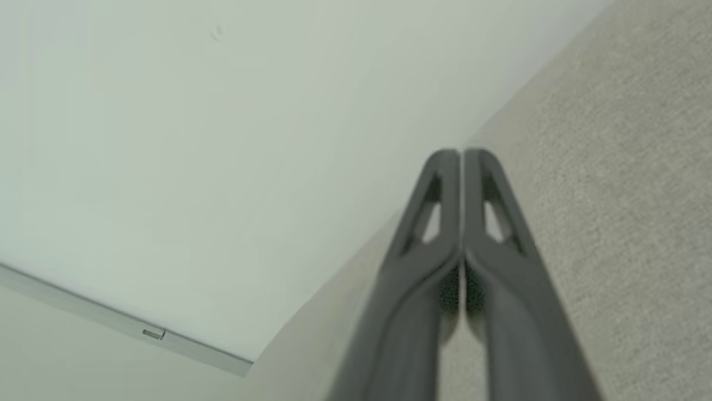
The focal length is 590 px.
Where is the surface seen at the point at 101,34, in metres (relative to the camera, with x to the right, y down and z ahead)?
(-0.307, -0.204, 0.752)

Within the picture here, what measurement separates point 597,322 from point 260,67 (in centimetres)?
57.2

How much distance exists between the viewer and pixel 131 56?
30.23 inches

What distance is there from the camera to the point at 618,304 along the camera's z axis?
250 millimetres

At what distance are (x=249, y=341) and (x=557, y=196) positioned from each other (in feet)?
3.10

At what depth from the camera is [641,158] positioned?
0.28 meters

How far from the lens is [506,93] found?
682 mm

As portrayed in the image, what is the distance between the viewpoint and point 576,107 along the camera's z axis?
0.37 meters

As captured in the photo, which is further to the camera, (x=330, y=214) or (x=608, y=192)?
(x=330, y=214)

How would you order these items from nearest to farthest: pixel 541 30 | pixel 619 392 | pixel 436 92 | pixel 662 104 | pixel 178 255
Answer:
pixel 619 392 → pixel 662 104 → pixel 541 30 → pixel 436 92 → pixel 178 255

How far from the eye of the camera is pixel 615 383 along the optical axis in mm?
235

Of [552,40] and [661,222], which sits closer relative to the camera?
[661,222]

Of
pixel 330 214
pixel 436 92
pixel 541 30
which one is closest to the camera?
pixel 541 30

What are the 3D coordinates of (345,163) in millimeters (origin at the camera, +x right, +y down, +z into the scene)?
(-13, -52, 813)

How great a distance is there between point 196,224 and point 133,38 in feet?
1.06

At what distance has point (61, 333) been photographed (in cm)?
116.6

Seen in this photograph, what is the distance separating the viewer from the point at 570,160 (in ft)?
1.11

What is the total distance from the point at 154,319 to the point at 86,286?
132mm

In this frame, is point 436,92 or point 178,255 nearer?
point 436,92

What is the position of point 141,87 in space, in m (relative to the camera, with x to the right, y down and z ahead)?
(-0.272, -0.147, 0.798)

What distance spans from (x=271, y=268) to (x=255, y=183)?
0.19 metres

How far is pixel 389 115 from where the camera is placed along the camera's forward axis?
0.74 meters

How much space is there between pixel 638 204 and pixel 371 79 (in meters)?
0.48
